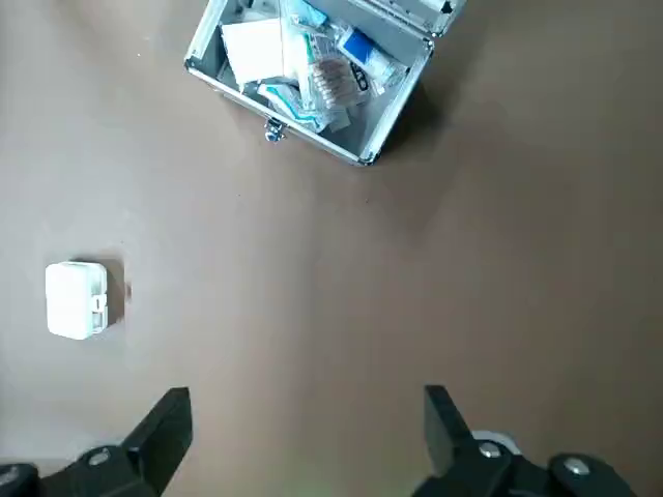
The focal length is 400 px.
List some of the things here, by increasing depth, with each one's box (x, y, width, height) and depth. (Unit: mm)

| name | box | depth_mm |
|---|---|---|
| silver metal case | [184, 0, 281, 166] | 452 |
| blue and white package | [257, 83, 93, 51] | 486 |
| clear plastic bag | [297, 32, 71, 78] | 517 |
| blue and white package | [337, 27, 70, 60] | 542 |

